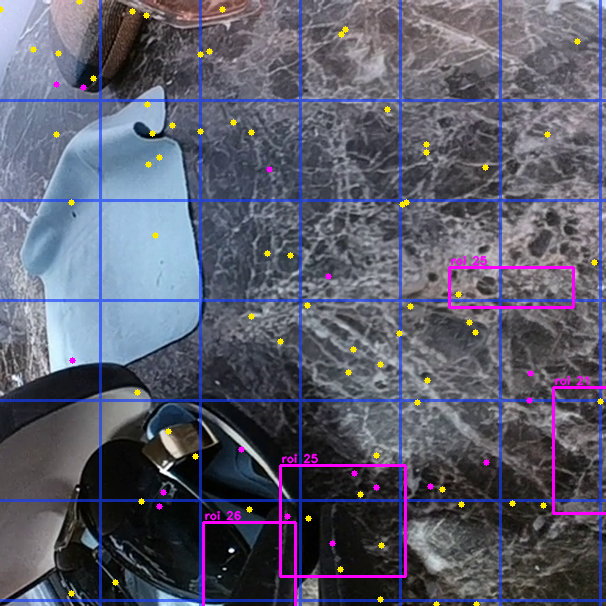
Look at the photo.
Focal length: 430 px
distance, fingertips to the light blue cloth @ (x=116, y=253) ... 13 cm
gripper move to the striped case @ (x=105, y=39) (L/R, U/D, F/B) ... Left 9 cm, then up 13 cm, then forward 13 cm
